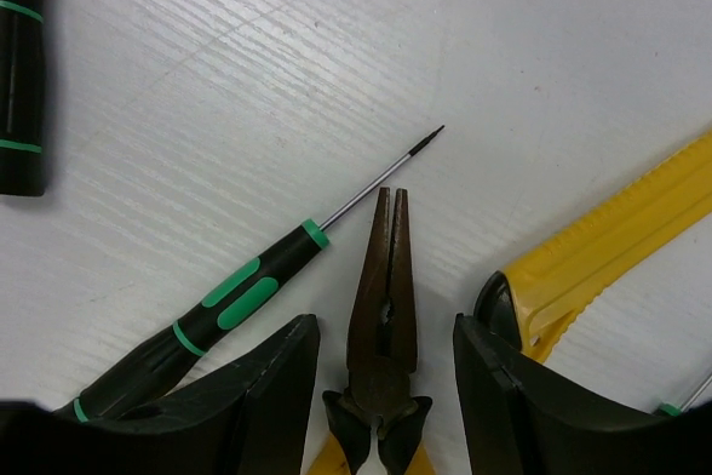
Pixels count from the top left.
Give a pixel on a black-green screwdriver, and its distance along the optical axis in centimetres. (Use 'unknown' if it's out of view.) <240, 295>, 13.7 centimetres
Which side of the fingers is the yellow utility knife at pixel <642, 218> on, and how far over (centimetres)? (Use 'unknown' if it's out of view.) 8.2 centimetres right
